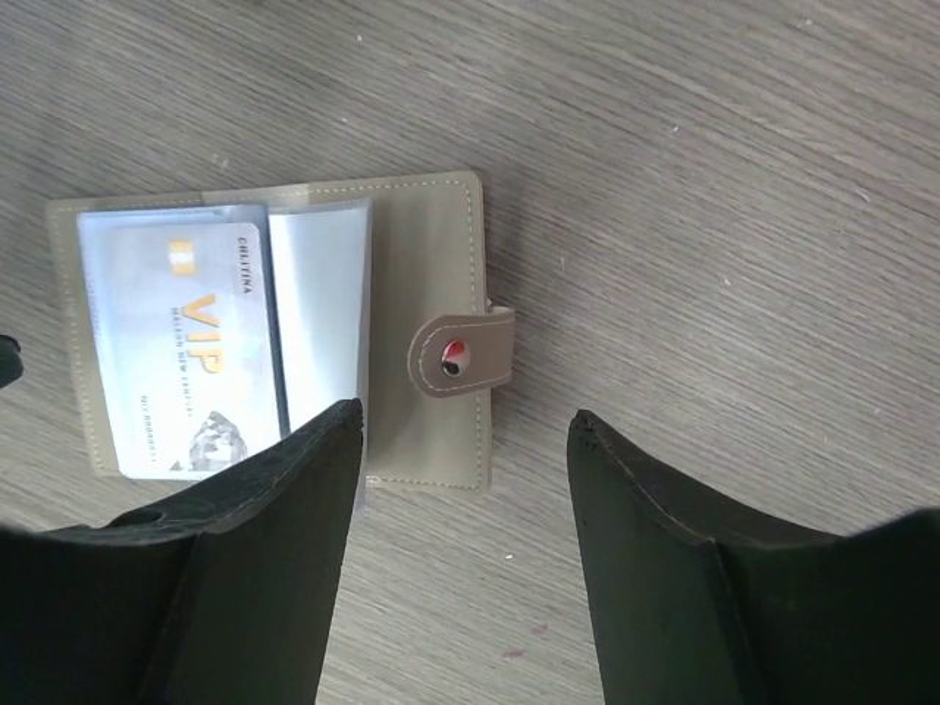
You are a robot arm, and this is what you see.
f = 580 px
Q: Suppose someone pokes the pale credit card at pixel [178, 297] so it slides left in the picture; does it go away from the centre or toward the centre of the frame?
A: away from the centre
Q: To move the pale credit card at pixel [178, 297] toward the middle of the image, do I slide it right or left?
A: right
